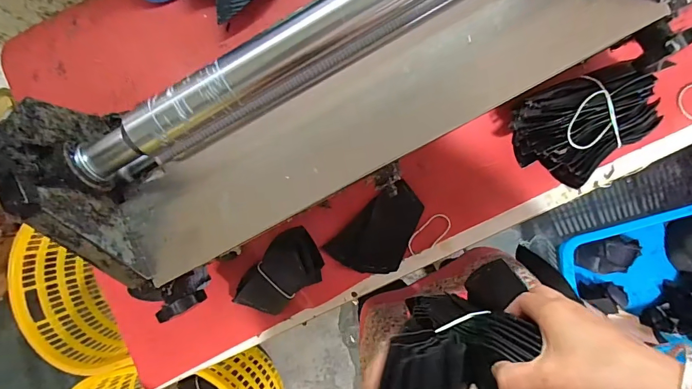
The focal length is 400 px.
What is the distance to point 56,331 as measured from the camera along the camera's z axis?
117.0cm

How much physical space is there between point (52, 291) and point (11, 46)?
862 millimetres

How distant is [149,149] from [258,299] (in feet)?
0.872

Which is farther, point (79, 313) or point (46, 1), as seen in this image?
point (79, 313)

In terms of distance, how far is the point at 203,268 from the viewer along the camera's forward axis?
0.548 meters

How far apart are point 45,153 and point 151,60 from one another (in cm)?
30.1

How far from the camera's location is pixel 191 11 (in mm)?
579

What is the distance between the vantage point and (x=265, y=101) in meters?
0.357

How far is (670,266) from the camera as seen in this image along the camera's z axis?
119.9cm

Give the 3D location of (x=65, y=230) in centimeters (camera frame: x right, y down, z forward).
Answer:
(-21.6, 2.8, 31.2)

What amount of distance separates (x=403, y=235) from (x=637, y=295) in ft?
3.462

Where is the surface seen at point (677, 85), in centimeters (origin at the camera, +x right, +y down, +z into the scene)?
(40.7, -13.4, 49.7)

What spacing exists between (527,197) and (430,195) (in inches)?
4.84

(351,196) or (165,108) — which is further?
(351,196)

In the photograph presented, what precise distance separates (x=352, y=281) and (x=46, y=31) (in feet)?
2.004

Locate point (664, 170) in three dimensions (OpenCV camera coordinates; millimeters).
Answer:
(946, -71, 1202)

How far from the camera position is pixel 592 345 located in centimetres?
25.2

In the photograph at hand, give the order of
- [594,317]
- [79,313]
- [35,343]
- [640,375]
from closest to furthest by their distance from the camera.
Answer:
[640,375] → [594,317] → [35,343] → [79,313]

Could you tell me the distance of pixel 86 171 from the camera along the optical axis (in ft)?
1.124

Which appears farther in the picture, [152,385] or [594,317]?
[152,385]

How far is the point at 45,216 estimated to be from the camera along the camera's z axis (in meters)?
0.302

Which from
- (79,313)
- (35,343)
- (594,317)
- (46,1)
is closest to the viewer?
(594,317)

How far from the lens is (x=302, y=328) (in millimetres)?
1298
